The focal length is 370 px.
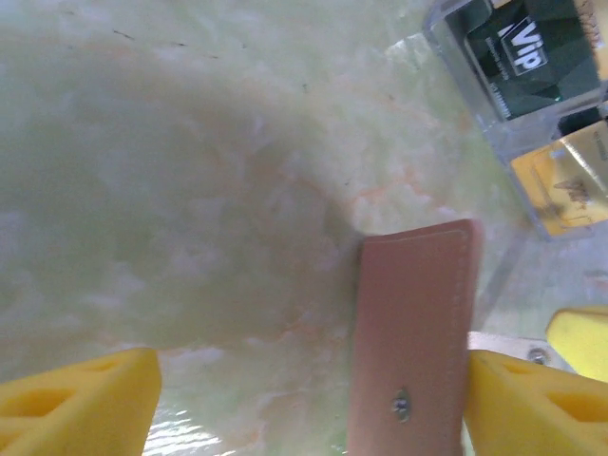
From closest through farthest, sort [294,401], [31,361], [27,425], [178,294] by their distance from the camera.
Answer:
[27,425] < [31,361] < [178,294] < [294,401]

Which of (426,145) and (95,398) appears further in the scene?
(426,145)

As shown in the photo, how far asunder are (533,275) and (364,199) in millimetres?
188

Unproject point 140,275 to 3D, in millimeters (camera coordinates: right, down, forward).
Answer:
(-49, 14, 111)

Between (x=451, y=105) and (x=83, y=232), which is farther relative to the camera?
(x=451, y=105)

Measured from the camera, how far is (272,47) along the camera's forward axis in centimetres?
14.1

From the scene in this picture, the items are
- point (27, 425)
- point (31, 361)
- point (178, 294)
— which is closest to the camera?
point (27, 425)

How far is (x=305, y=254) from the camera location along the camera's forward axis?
0.15 m

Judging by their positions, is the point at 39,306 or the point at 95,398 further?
the point at 39,306

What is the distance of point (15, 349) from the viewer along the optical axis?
0.305ft

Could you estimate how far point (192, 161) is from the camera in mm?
121

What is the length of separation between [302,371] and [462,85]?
0.18m

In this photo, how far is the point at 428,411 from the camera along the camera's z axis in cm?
9.6

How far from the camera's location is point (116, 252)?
0.352 ft

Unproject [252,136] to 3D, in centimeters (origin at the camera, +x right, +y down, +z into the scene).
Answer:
(-1.9, -3.3, 13.5)

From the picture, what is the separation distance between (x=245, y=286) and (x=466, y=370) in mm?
75

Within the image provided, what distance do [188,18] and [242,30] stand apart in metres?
0.02

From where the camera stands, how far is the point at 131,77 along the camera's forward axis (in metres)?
0.11

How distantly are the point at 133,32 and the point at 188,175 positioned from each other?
1.77 inches

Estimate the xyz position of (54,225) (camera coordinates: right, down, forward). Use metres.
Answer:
(-0.066, -0.001, 0.098)

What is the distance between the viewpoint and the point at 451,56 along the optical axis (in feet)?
0.70

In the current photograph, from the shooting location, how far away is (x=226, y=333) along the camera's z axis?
0.418 ft

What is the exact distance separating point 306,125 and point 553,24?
15.0 centimetres
